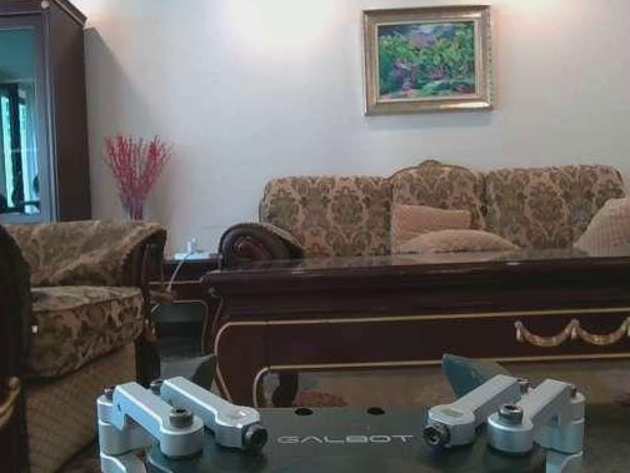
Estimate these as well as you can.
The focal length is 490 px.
> Say the depth of point column 315, row 80. Answer in feet. Digits only.
10.6
> Range to point column 339, row 388, in feet? Digits only.
6.3
> What is the depth value of point column 589, row 133, in feet? Digits only.
10.4
> So is point column 278, row 123 further from the camera than 30 ft, would you say?
nope
> What's the depth to point column 413, row 160, in feet? Digits only.
10.5
> From where this photo was taken, how far away is point column 284, row 149, in feet? Digits only.
10.6
> In this picture, how far from the camera is point column 193, row 307, in feet? Digits only.
10.0
> how far away is point column 278, row 123 from point column 589, row 133
Answer in feet. Digits only.
6.5
